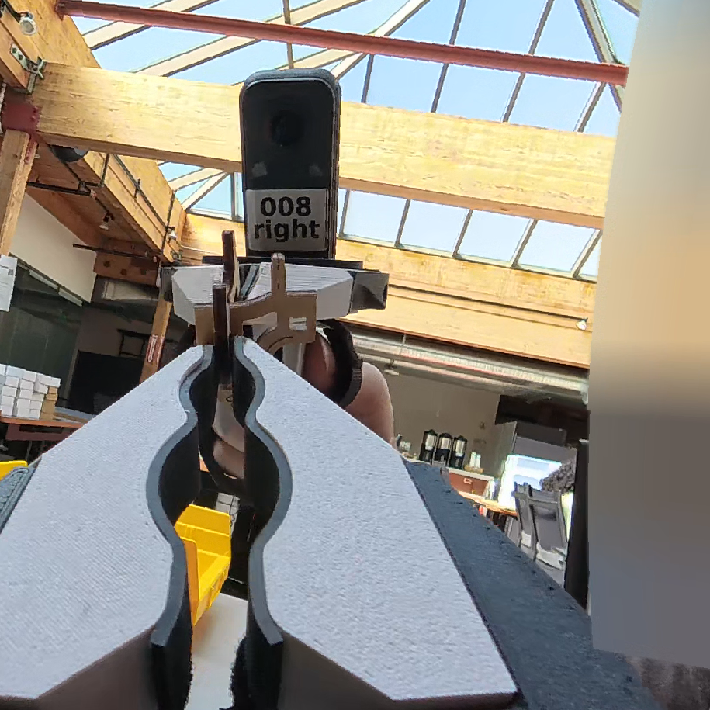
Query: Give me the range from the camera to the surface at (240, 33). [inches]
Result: 188.3
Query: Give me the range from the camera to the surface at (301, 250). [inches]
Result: 12.4
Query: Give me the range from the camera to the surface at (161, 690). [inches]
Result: 2.6
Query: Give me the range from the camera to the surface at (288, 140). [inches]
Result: 11.4
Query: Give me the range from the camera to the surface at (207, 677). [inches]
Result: 19.4
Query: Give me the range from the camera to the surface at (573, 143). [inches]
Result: 190.7
